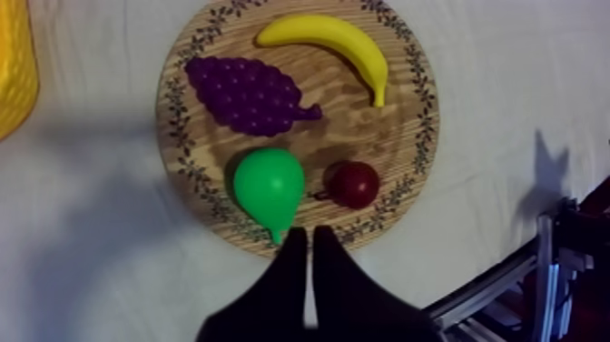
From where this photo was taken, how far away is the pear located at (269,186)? roughly 330 mm
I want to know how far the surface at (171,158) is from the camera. roughly 346 mm
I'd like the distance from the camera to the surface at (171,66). roughly 338 mm
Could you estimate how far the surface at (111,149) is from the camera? roughly 336 mm
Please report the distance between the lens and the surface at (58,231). roughly 320 mm
